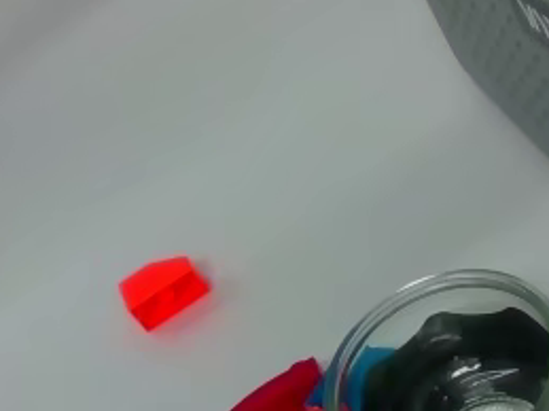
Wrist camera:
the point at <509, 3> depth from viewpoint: 39cm
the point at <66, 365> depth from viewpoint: 54cm
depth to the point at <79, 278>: 57cm
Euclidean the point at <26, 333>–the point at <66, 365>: 4cm
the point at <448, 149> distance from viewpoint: 51cm
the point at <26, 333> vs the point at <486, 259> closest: the point at <486, 259>
